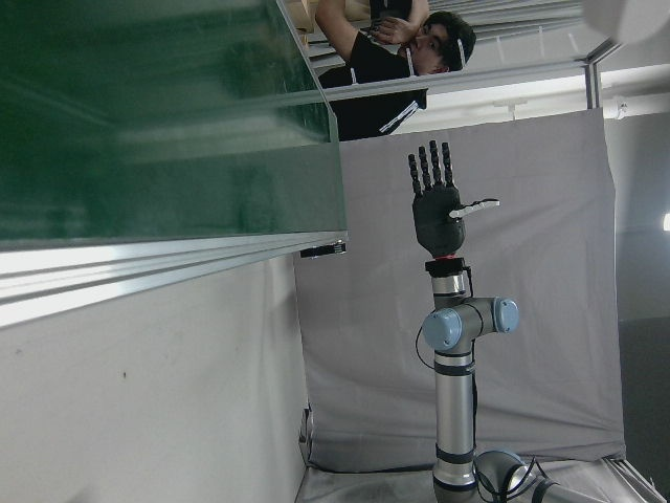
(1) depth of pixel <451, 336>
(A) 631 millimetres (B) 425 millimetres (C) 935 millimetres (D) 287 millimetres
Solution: (C) 935 millimetres
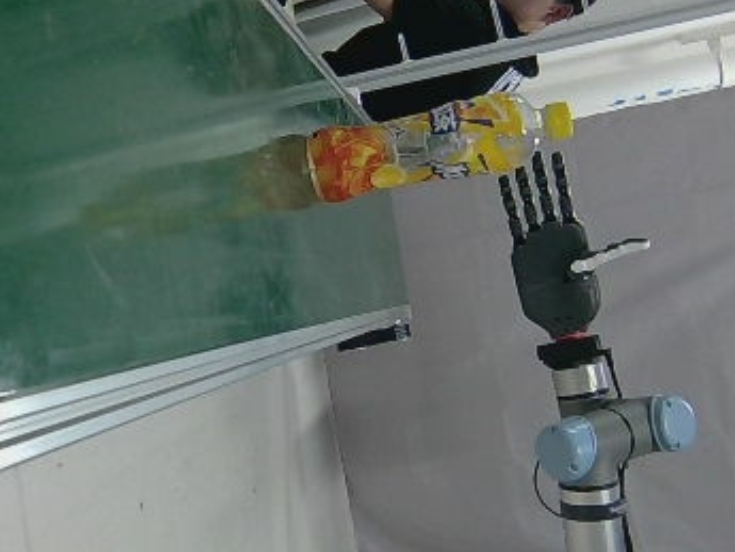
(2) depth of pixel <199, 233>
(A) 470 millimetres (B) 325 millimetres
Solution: (A) 470 millimetres
